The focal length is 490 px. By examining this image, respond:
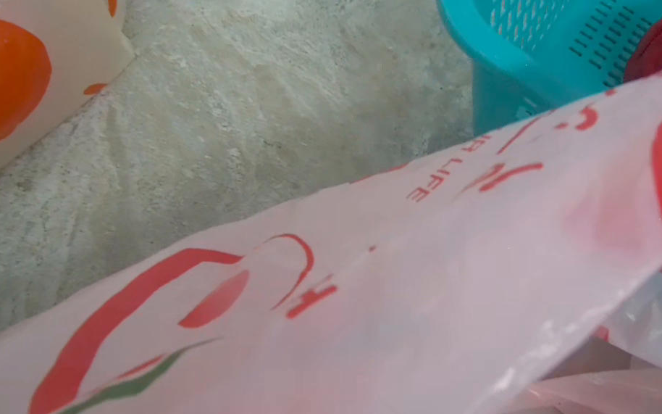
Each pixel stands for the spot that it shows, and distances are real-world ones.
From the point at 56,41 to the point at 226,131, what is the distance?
0.074m

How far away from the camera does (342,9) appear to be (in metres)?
0.308

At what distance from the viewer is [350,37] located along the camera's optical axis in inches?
11.76

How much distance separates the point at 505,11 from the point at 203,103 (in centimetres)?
16.0

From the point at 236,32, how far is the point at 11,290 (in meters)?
0.160

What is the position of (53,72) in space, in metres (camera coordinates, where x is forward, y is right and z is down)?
(0.240, -0.112, -0.052)

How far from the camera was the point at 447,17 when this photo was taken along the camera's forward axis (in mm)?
172

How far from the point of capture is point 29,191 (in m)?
0.257

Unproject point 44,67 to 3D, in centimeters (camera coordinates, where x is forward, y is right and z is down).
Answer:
(23.4, -11.2, -5.3)

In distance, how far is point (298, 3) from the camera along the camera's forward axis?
0.310 metres

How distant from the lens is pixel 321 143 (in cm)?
26.8

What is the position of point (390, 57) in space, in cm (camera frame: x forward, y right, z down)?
(29.3, 3.8, -8.2)

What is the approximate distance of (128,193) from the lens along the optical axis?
25.6 cm

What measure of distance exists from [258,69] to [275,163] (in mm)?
57

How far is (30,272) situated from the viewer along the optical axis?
0.789 feet

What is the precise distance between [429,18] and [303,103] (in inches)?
3.95

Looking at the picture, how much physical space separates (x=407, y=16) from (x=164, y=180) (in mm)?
168

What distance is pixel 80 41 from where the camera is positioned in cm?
24.6
